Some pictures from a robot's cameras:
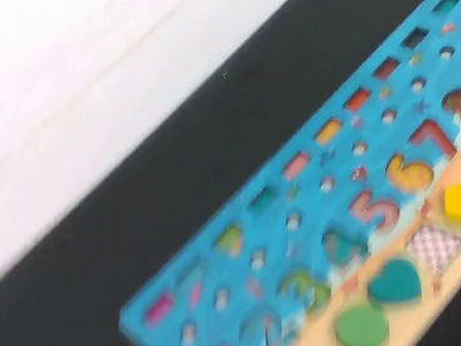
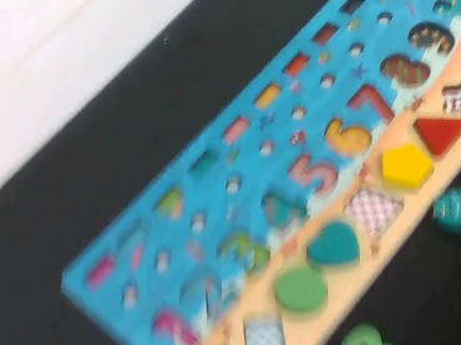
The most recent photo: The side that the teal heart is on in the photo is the right.
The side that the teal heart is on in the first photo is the right.
